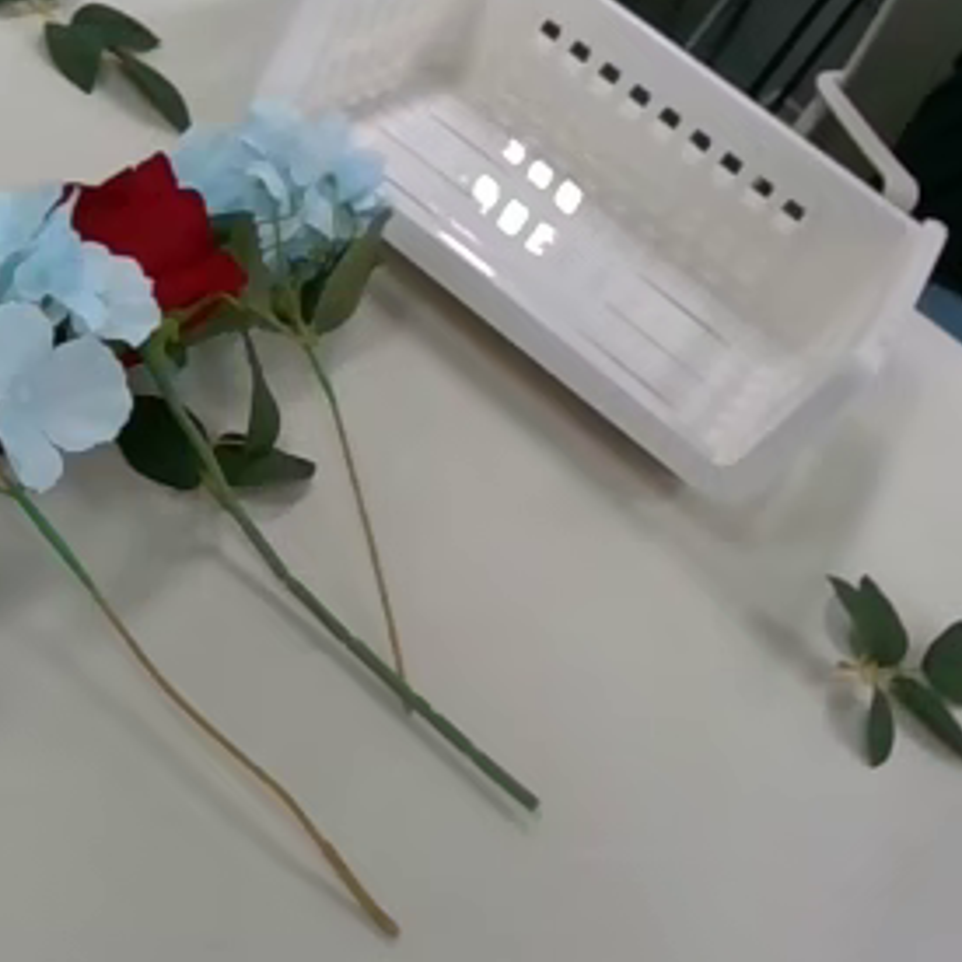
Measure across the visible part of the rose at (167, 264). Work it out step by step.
Physical size ≈ 6.3 cm
Opposite edges: (118, 177), (196, 314)
Apparent size = √((196 - 118)² + (314 - 177)²) = 158 px
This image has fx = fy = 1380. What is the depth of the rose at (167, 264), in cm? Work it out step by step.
Depth = focal length · physical size / apparent size = 1380 · 6.3 / 158 = 55.0 cm
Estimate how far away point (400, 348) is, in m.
0.714
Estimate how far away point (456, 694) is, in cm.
55.6
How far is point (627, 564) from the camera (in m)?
0.666
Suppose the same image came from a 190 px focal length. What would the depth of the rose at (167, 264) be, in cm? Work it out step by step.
Depth = focal length · physical size / apparent size = 190 · 6.3 / 158 = 7.6 cm
